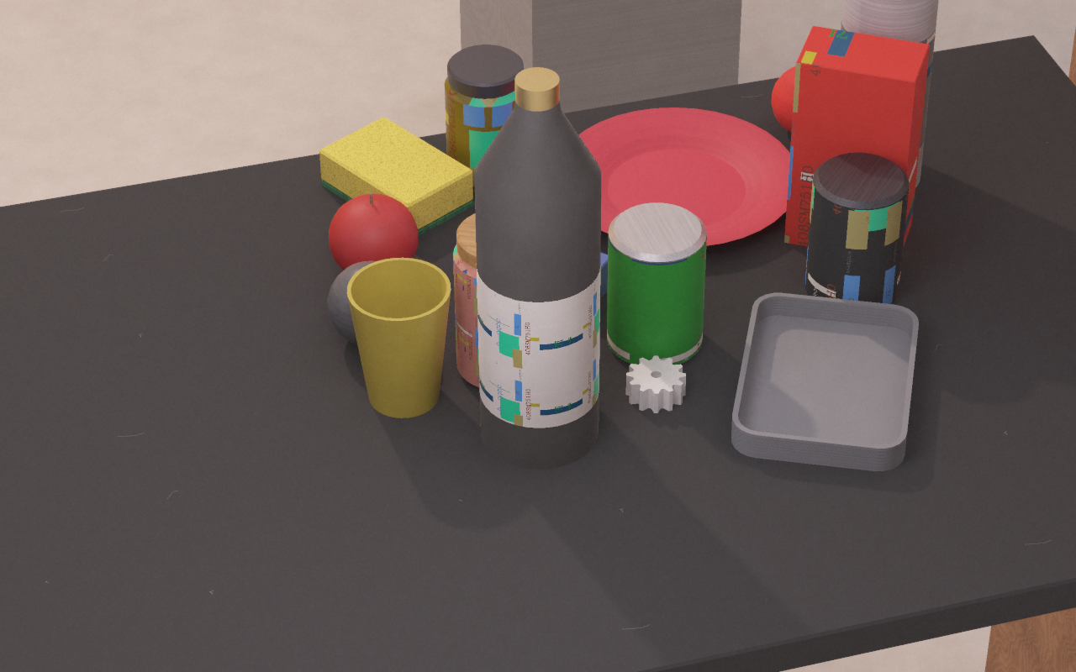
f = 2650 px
> Can you tell how far the jar seen at (x=478, y=99) is from the camera?
Approximately 2.17 m.
> Can you tell how far the cup seen at (x=401, y=333) is from the camera?
Approximately 1.93 m.
> Can you tell how far the box seen at (x=853, y=111) is from the camera?
Approximately 2.06 m.
> Can you tell how far the can seen at (x=857, y=228) is from the camera?
Approximately 2.03 m.
> Can you tell how far pixel (x=368, y=118) is from the camera?
Approximately 3.84 m.
> Can you tell how far pixel (x=1028, y=391) is from the camera?
Approximately 2.01 m.
> I want to know how far pixel (x=375, y=351) is from the camera.
Approximately 1.95 m.
> For this photo, is pixel (x=654, y=165) or pixel (x=78, y=30) closer to the camera?
Pixel (x=654, y=165).
